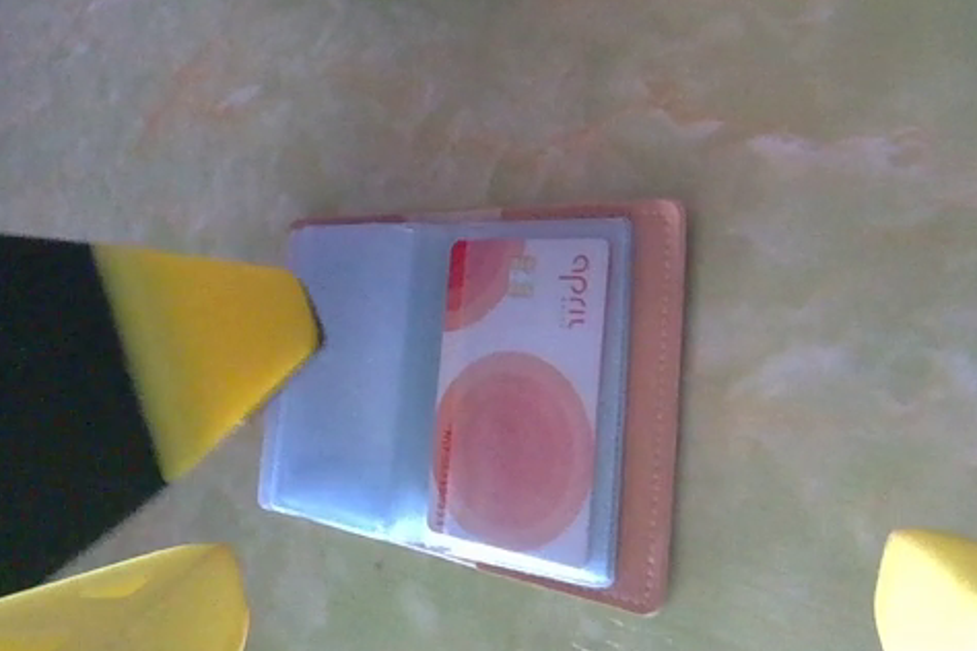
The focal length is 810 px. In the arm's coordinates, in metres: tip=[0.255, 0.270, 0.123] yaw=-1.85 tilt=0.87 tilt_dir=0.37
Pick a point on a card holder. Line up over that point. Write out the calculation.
Card holder: pixel (454, 425)
Going straight down, the gripper lands at: (843, 507)
Error right in the image ~ -0.104 m
Error up in the image ~ 0.021 m
Image right, in the arm's axes = (cos(yaw), sin(yaw)) = (cos(-1.85), sin(-1.85)) = (-0.276, -0.961)
Image up, in the arm's axes = (-sin(yaw), cos(yaw)) = (0.961, -0.276)
Move = error right * image right + error up * image up = -0.104 * (-0.276, -0.961) + 0.021 * (0.961, -0.276) = (0.049, 0.094) m
New position = tip + move = (0.255, 0.270) + (0.049, 0.094) = (0.304, 0.364) m
Distance to move = sqrt(0.049**2 + 0.094**2) = 0.106 m
Lined up to begin with (within 0.02 m)? 0.106 >= 0.02, so no
